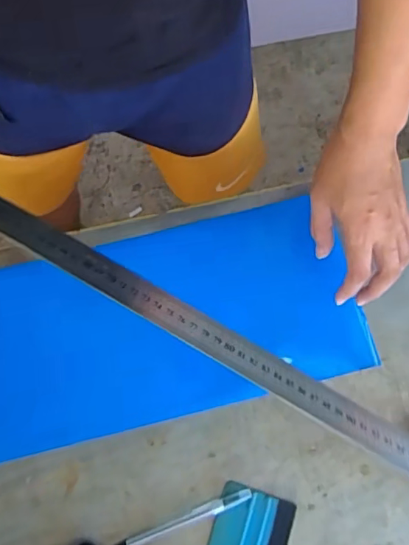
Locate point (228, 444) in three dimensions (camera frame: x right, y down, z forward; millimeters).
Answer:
(25, 173, 526)

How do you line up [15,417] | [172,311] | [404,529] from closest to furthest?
[172,311]
[404,529]
[15,417]

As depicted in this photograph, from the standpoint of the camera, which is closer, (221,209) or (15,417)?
(221,209)

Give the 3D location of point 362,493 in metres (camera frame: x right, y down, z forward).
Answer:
(0.156, 0.216, 0.511)

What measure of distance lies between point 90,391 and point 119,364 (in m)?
0.067

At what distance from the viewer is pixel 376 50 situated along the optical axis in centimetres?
37.9

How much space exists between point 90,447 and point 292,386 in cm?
25.7

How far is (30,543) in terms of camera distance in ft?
1.673

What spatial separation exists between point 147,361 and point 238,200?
478mm

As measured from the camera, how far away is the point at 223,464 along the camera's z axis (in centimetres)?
52.2

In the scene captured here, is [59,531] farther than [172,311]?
Yes

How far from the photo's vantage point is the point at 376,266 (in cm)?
46.8

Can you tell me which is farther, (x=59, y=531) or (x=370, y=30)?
(x=59, y=531)

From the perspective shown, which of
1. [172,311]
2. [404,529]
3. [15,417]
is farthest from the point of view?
[15,417]

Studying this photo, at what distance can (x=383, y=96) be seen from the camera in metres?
0.398

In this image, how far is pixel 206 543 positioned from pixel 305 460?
12.3 centimetres

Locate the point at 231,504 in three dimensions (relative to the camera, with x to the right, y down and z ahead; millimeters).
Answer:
(26, 221, 501)

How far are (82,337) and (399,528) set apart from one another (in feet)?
2.078

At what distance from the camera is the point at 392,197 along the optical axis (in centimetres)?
44.4

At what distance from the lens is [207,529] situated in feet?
1.679

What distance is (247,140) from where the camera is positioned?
66.4 cm

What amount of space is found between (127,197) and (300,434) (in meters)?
0.963

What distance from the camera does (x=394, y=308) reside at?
550 millimetres
